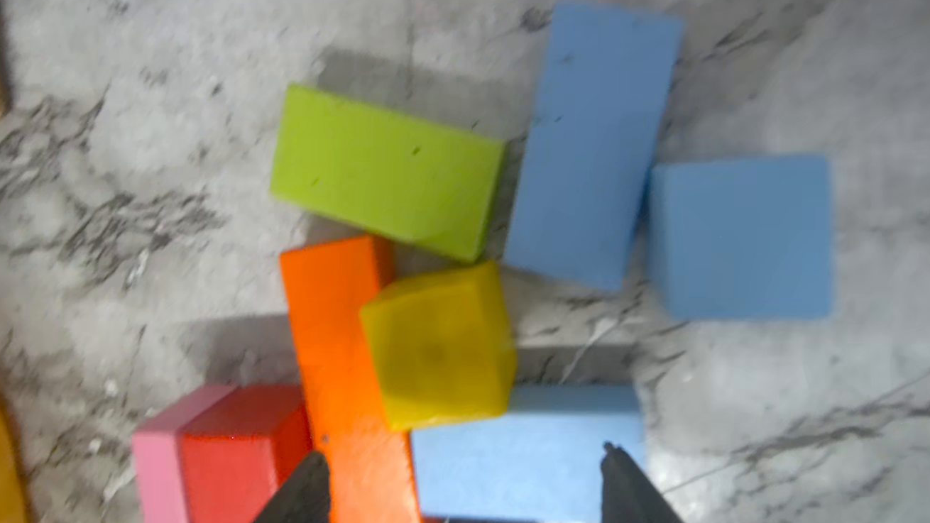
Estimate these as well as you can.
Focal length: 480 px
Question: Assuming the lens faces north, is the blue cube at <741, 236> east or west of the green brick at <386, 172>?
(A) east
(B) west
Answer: A

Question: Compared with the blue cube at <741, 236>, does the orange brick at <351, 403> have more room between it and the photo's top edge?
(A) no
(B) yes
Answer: B

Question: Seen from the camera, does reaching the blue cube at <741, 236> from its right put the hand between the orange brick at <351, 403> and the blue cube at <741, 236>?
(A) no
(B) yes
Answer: A

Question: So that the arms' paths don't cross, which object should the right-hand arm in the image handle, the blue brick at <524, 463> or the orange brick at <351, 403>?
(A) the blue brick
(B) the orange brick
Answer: A

